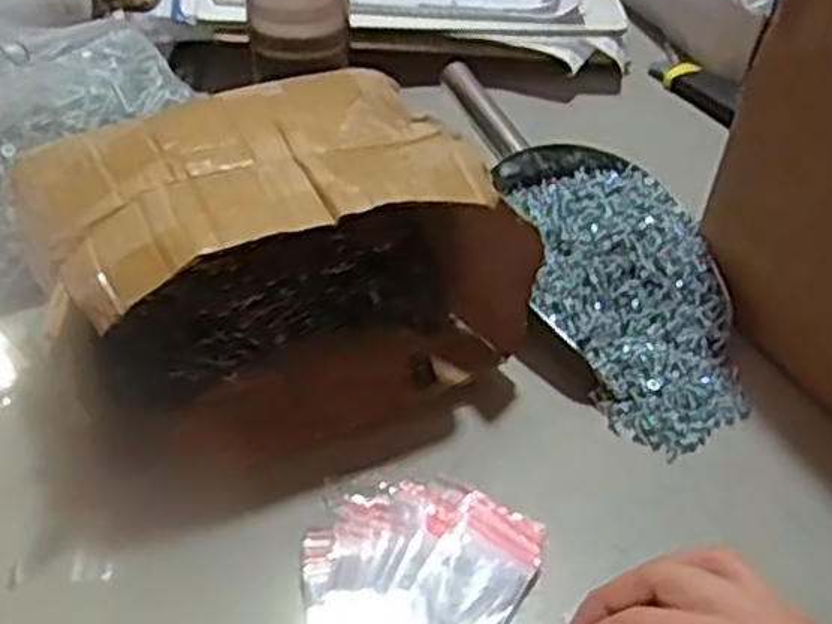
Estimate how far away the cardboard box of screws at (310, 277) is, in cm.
48.4
